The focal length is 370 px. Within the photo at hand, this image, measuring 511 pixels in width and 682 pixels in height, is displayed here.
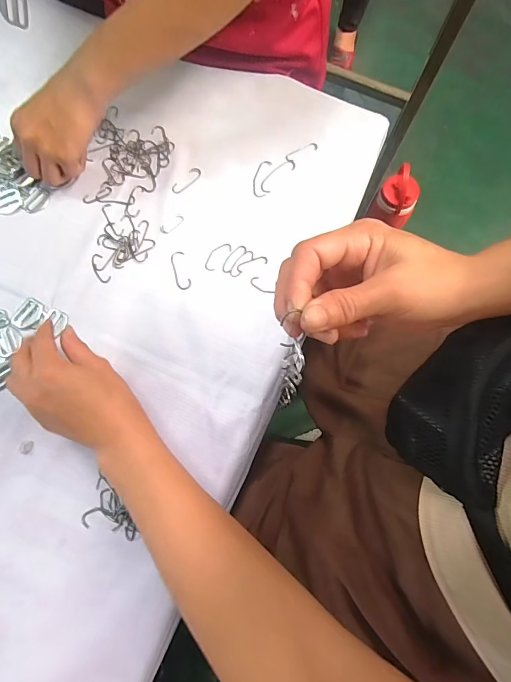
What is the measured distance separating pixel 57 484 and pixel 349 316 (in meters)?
0.310

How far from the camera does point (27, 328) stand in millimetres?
373

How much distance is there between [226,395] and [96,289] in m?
0.179

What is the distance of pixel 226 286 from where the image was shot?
0.388 m

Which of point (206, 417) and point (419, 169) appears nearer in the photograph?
point (206, 417)

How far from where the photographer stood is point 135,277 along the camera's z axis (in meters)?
0.388

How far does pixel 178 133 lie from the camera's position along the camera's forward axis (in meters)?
0.428

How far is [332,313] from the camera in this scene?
19.5 centimetres

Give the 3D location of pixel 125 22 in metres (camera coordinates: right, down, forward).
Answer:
(-0.107, -0.260, 0.293)

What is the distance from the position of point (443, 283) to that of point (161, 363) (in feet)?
0.870

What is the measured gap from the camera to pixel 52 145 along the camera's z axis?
35.0cm

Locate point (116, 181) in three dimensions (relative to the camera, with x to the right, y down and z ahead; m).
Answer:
(-0.161, -0.184, 0.417)

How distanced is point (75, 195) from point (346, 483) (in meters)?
0.441

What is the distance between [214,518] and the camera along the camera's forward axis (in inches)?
10.16

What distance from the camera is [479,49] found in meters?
1.403

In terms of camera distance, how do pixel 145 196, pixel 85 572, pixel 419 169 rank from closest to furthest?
pixel 85 572 → pixel 145 196 → pixel 419 169

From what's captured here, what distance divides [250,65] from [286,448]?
0.489 meters

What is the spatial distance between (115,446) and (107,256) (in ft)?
0.720

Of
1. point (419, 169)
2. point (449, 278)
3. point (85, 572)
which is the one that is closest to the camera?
point (449, 278)

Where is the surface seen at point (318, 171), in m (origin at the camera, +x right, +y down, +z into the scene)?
(0.073, -0.201, 0.432)

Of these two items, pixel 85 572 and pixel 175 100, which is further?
pixel 175 100

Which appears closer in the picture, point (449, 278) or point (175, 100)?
point (449, 278)

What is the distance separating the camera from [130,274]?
0.389 meters
